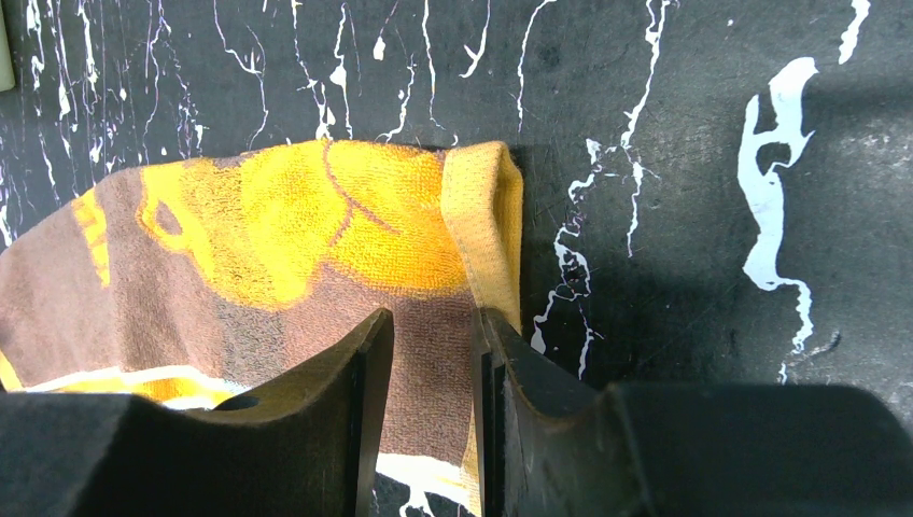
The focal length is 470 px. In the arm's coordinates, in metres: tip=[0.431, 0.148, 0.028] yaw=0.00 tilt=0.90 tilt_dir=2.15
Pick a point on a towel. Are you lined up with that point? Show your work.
Towel: at (213, 264)
Going straight down, the gripper lands at: (451, 309)
Error right in the picture: about -0.132 m
Error up in the picture: about 0.004 m
Picture right, in the arm's axes = (cos(yaw), sin(yaw)) = (cos(0.00), sin(0.00)) = (1.000, 0.000)
Picture up, in the arm's axes = (-sin(yaw), cos(yaw)) = (0.000, 1.000)
Move = error right * picture right + error up * picture up = -0.132 * (1.000, 0.000) + 0.004 * (0.000, 1.000) = (-0.132, 0.004) m
Goal = tip + move = (0.431, 0.148) + (-0.132, 0.004) = (0.299, 0.152) m
Length of the move = sqrt((-0.132)^2 + 0.004^2) = 0.132 m
Lined up (within 0.02 m)? 0.132 >= 0.02, so no
